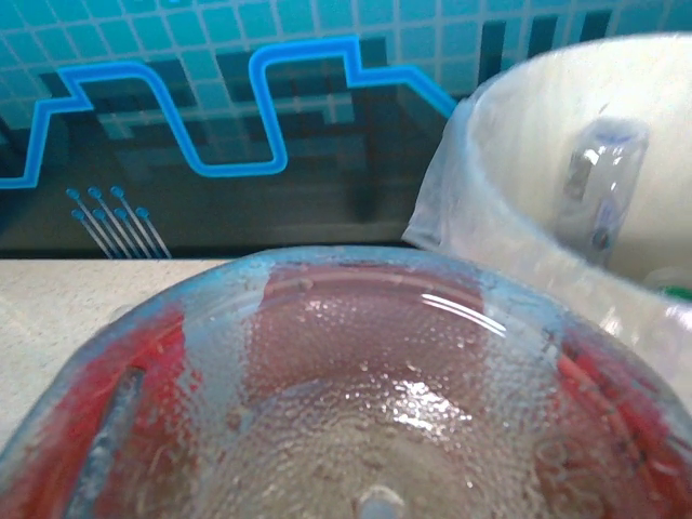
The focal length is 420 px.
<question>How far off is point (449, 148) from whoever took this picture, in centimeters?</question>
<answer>Approx. 27.7 centimeters.</answer>
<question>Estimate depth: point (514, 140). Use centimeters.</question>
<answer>Approx. 32.9 centimeters.</answer>
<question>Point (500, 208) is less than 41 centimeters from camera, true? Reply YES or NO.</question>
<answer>YES.</answer>
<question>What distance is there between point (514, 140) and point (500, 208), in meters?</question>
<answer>Approx. 0.147 meters.</answer>
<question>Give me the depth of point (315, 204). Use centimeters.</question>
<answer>Approx. 56.5 centimeters.</answer>
